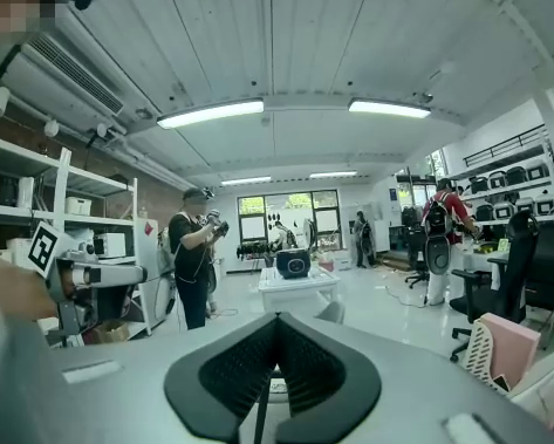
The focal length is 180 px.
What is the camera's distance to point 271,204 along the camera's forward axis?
4.774 m

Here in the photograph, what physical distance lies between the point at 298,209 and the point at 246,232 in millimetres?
1533

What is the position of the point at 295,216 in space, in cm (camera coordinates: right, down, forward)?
(50.2, -16.0, 472.6)

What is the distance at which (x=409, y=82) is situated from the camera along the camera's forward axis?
1599mm

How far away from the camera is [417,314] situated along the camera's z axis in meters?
1.675

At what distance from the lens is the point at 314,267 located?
1.631 metres

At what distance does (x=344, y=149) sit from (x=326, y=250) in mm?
2599

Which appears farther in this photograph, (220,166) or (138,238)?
(220,166)

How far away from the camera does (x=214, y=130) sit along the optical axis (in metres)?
2.633

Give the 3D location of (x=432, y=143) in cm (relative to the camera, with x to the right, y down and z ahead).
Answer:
(348.6, -180.2, 302.2)

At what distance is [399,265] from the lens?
3.744 metres

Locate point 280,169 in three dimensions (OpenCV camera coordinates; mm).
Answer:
(81, -1270, 4174)

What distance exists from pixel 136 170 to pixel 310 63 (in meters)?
3.191

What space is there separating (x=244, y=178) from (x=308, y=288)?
3614 millimetres

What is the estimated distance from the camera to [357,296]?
8.588 ft

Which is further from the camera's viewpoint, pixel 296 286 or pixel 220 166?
pixel 220 166

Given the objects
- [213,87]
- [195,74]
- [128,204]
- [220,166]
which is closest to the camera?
[195,74]

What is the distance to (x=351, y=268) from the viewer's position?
176.33 inches

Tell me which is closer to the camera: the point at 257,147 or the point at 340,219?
the point at 257,147

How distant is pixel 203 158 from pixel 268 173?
1627mm

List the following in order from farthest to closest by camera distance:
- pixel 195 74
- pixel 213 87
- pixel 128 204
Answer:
pixel 128 204 → pixel 213 87 → pixel 195 74

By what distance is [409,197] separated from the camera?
15.599 feet

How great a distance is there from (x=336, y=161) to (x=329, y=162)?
0.175 meters
